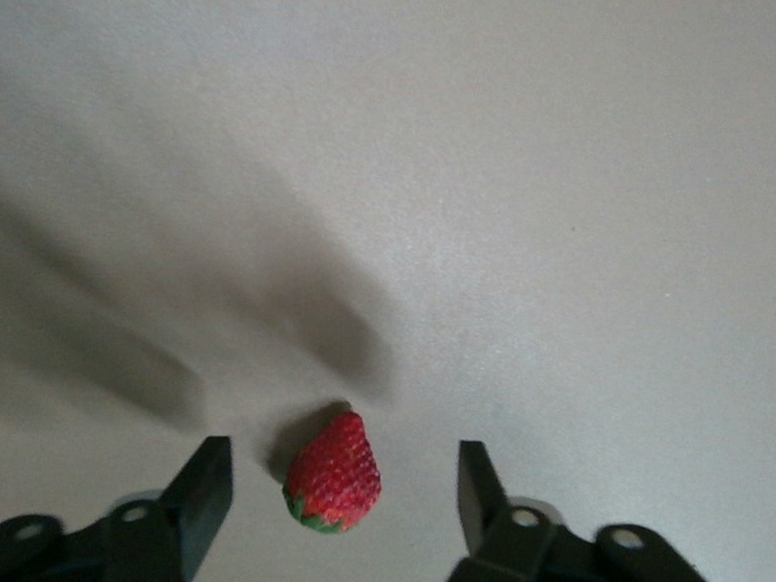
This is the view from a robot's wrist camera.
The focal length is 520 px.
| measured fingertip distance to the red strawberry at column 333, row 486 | 5 mm |
